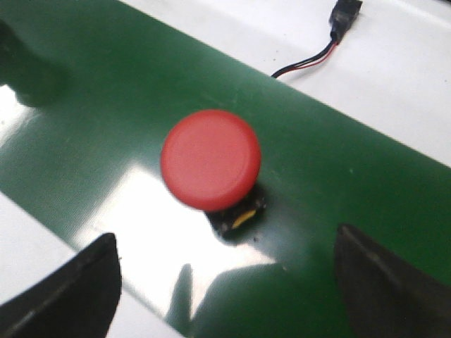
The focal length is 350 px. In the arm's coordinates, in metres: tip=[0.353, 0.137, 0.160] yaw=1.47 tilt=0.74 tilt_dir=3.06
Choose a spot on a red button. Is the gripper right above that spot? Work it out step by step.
Red button: at (210, 154)
Spot straight below the gripper: (235, 272)
Offset right in the image ≈ -0.008 m
Offset up in the image ≈ 0.035 m
Image right, in the arm's axes = (cos(yaw), sin(yaw)) = (cos(1.47), sin(1.47)) = (0.101, 0.995)
Image up, in the arm's axes = (-sin(yaw), cos(yaw)) = (-0.995, 0.101)
Move = offset right · image right + offset up · image up = -0.008 · (0.101, 0.995) + 0.035 · (-0.995, 0.101) = (-0.036, -0.004) m
New position = tip + move = (0.353, 0.137) + (-0.036, -0.004) = (0.317, 0.133) m
Distance to move = √((-0.036)² + (-0.004)²) = 0.036 m
Lined up (within 0.02 m)? 0.036 ≥ 0.02, so no
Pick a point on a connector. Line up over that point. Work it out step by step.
Connector: at (345, 12)
Spot straight below the gripper: (235, 272)
Offset right in the image ≈ 0.099 m
Offset up in the image ≈ 0.208 m
Image right, in the arm's axes = (cos(yaw), sin(yaw)) = (cos(1.47), sin(1.47)) = (0.101, 0.995)
Image up, in the arm's axes = (-sin(yaw), cos(yaw)) = (-0.995, 0.101)
Move = offset right · image right + offset up · image up = 0.099 · (0.101, 0.995) + 0.208 · (-0.995, 0.101) = (-0.197, 0.120) m
New position = tip + move = (0.353, 0.137) + (-0.197, 0.120) = (0.156, 0.257) m
Distance to move = √((-0.197)² + 0.120²) = 0.231 m
Lined up already (within 0.02 m)? 0.231 ≥ 0.02, so no
